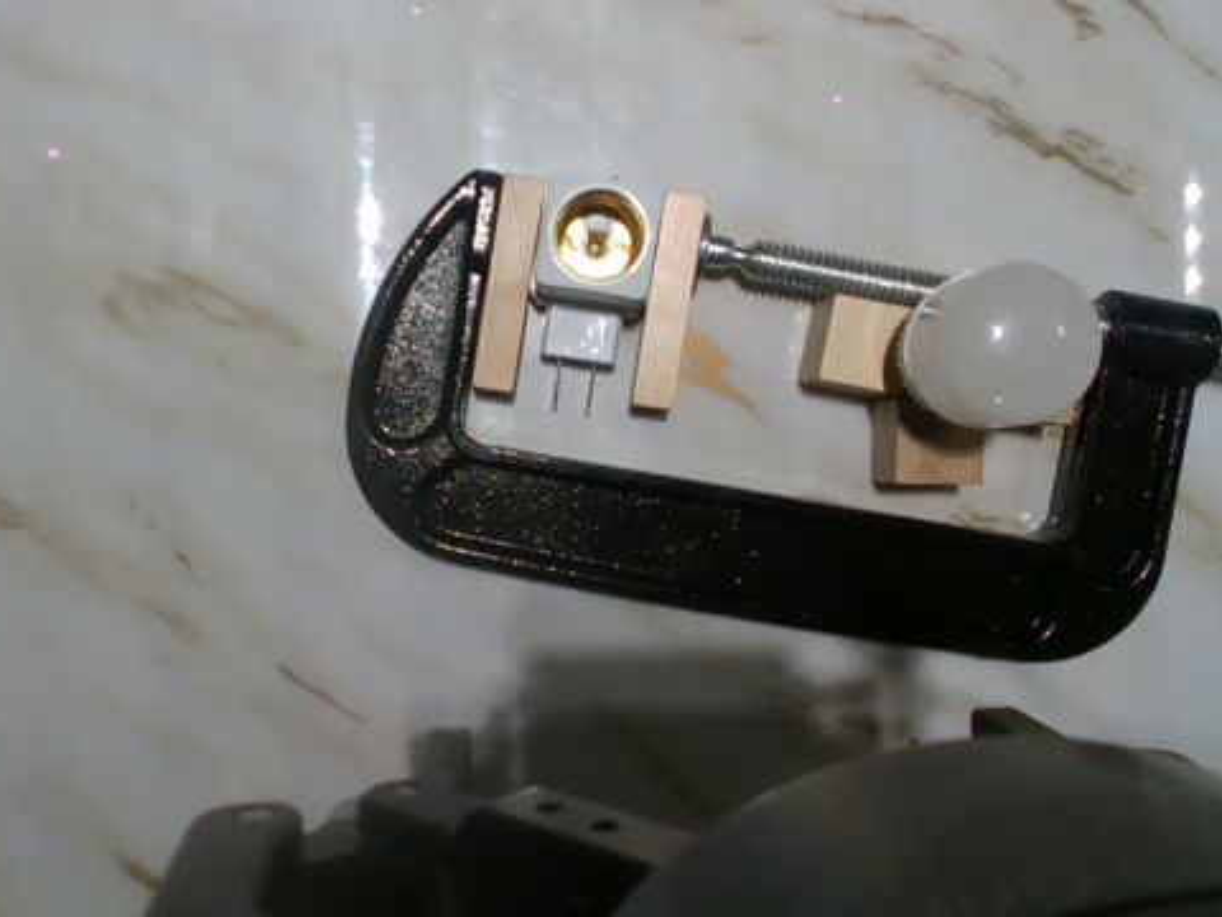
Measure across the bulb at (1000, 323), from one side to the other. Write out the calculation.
True span ≈ 4.7 cm
Edge pixels: (1000, 266), (1000, 426)
Span in pixels = 426 - 266 = 160 px
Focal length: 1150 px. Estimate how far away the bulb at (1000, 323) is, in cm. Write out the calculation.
Depth = focal length · true span / span in pixels = 1150 · 4.7 / 160 = 33.8 cm
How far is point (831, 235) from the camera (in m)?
0.424
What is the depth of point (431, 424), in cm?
41.2
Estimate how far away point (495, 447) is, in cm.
41.6
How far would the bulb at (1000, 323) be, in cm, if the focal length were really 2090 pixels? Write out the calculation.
Depth = focal length · true span / span in pixels = 2090 · 4.7 / 160 = 61.4 cm
